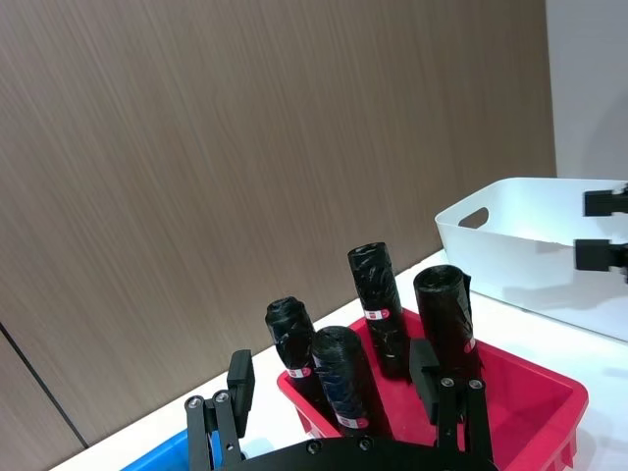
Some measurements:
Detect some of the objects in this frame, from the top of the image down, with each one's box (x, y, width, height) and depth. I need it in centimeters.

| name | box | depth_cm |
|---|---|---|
| white plastic bin | [436, 178, 192, 162] | 46.2 |
| black plastic roll | [347, 242, 62, 137] | 42.5 |
| black plastic roll | [414, 265, 67, 114] | 32.7 |
| black plastic roll | [265, 296, 70, 126] | 37.3 |
| red plastic basket | [278, 310, 310, 161] | 34.3 |
| black plastic roll | [313, 327, 79, 110] | 29.2 |

